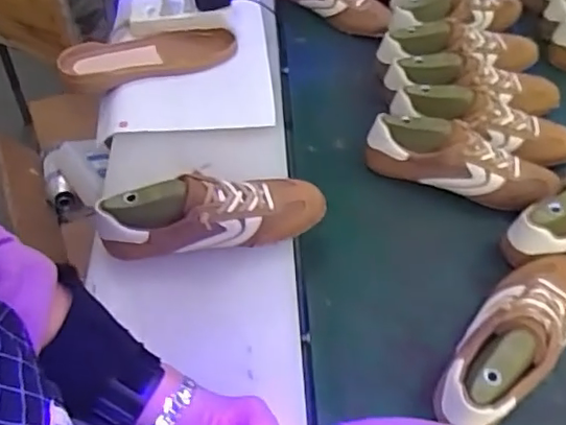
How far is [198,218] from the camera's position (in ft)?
2.181

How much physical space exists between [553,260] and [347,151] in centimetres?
30.9

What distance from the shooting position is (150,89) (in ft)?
3.031

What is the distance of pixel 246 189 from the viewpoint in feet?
2.370

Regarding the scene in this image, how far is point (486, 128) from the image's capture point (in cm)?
87.2

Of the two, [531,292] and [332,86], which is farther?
[332,86]

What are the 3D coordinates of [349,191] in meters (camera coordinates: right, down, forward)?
(0.091, -0.029, 0.854)

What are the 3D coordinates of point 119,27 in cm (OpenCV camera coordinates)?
(-27.5, -31.1, 100.0)

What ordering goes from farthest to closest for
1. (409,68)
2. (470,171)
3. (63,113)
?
1. (63,113)
2. (409,68)
3. (470,171)

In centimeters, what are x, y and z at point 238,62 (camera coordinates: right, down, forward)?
(-7.1, -24.0, 96.0)

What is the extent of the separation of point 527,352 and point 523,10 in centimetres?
74.6

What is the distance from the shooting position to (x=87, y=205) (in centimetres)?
143.9

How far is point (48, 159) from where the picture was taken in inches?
58.78

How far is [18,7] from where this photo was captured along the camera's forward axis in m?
1.583

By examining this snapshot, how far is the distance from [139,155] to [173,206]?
0.214 meters

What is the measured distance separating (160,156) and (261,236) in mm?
224

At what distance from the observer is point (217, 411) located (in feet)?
1.445

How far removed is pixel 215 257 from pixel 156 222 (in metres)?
0.085

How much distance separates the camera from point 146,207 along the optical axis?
2.213ft

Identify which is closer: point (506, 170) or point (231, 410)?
point (231, 410)

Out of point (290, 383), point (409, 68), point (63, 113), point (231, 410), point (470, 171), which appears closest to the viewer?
point (231, 410)

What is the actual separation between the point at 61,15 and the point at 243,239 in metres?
1.106

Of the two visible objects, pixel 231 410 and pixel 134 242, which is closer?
pixel 231 410
